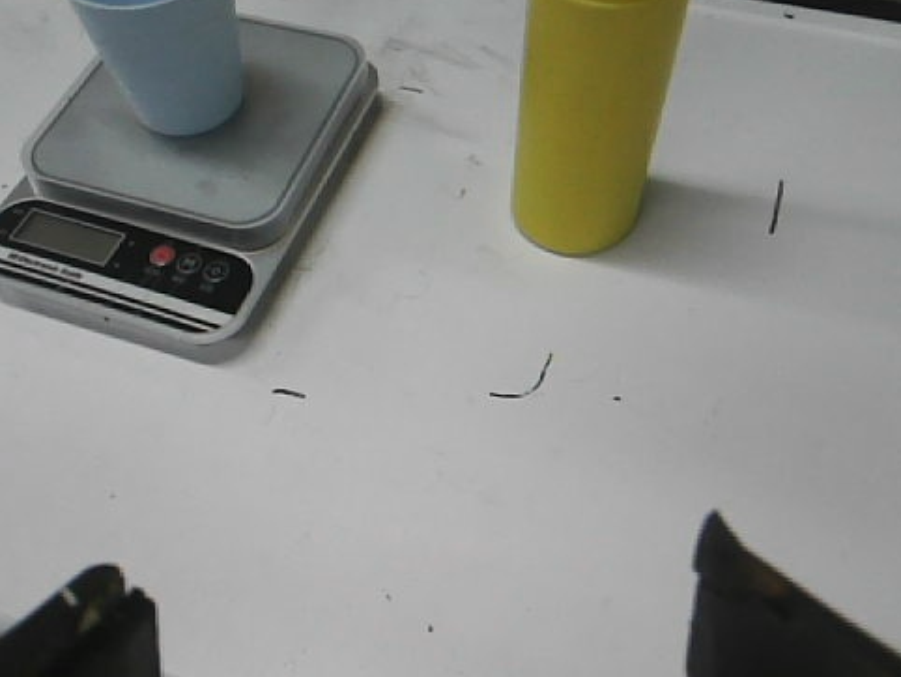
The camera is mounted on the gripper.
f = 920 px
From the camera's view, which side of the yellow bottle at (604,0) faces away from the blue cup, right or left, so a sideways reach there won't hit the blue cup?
right
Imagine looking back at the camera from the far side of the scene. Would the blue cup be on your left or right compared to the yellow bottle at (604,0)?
right
